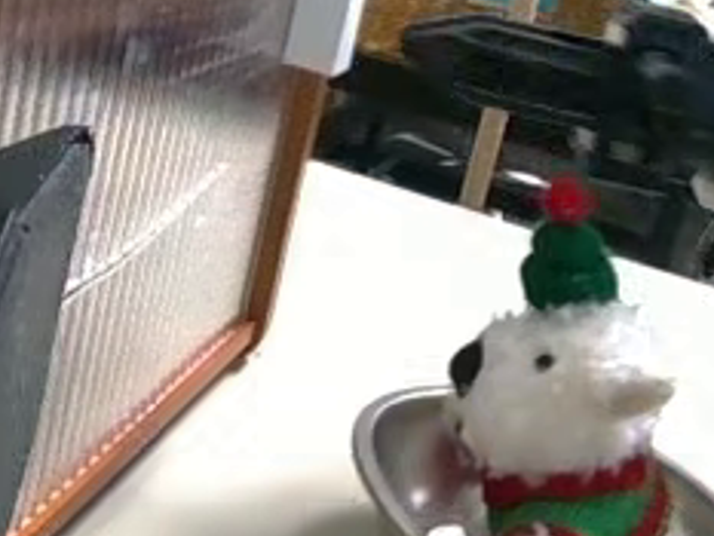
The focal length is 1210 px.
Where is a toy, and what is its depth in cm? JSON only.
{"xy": [556, 393], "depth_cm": 36.3}
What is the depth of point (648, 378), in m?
0.356
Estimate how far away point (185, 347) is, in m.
0.455
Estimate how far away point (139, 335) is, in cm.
40.5
